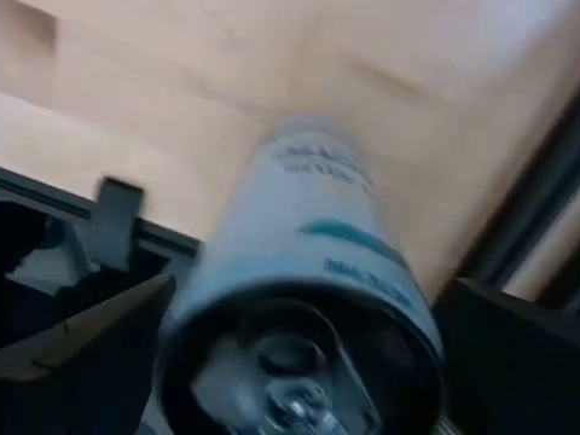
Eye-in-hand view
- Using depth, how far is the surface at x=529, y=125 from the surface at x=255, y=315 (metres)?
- It comes to 0.184 m.
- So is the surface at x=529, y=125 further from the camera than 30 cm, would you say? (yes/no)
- no
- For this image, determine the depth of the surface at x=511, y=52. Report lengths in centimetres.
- Looks like 18.7 cm.
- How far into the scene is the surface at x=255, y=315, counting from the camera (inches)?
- The depth is 3.6 in.
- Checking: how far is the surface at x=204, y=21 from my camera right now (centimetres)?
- The camera is 18.5 cm from the surface at x=204, y=21.
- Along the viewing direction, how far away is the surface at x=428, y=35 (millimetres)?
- 185 mm, roughly.
